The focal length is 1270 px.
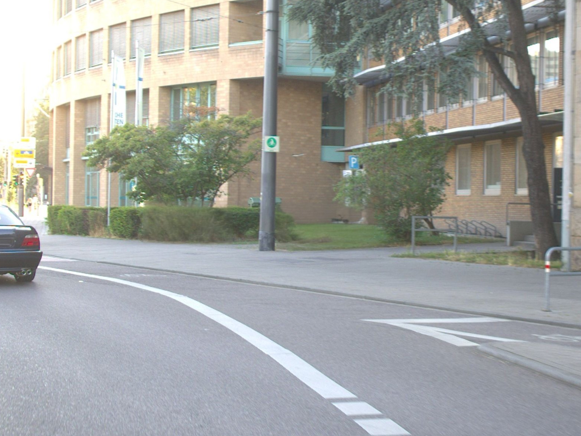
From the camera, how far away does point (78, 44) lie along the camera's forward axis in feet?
243

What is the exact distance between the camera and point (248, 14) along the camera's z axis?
2277 inches

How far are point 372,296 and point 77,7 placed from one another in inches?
2280

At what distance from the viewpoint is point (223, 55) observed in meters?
58.4

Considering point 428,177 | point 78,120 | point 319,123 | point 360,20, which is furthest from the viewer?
point 78,120

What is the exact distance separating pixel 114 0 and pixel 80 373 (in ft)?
190

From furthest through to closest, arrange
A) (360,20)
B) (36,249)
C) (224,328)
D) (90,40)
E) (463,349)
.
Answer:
1. (90,40)
2. (360,20)
3. (36,249)
4. (224,328)
5. (463,349)

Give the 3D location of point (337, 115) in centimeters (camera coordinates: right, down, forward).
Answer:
(253, -546, 6818)

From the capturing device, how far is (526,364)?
11056 mm

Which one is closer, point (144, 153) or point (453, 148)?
point (453, 148)

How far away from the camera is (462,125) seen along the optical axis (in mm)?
46013

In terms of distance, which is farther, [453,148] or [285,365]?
[453,148]

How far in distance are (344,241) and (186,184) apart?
974 cm

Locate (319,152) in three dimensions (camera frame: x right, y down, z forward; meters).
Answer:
(1.40, -3.15, 61.13)

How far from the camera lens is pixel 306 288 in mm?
20414

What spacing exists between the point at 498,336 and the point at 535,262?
528 inches

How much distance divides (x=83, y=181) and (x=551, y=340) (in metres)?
64.3

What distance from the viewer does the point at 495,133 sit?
42.5 meters

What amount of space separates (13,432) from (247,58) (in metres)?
49.8

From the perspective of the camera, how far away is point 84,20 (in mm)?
71845

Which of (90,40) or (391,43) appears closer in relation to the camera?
(391,43)

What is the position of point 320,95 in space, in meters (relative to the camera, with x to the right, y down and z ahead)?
(1.43, -5.88, 61.14)

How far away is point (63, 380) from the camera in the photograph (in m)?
10.4
